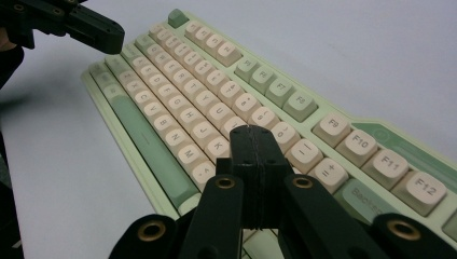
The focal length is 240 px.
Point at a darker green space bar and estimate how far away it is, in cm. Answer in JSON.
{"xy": [178, 186], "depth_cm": 15.0}
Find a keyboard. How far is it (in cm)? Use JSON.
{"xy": [185, 86], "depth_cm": 19.8}
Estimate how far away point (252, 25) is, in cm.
28.8
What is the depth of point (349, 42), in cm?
24.4
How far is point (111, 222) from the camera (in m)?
0.171
